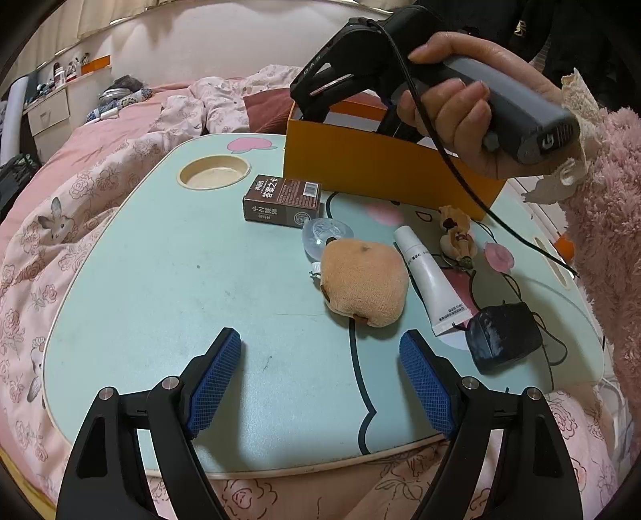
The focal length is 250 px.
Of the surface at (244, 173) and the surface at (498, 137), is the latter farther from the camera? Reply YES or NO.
NO
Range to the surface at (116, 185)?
260 millimetres
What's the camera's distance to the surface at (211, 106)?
511 millimetres
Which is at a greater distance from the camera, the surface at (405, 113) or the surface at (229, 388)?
The surface at (405, 113)
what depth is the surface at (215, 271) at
148 millimetres
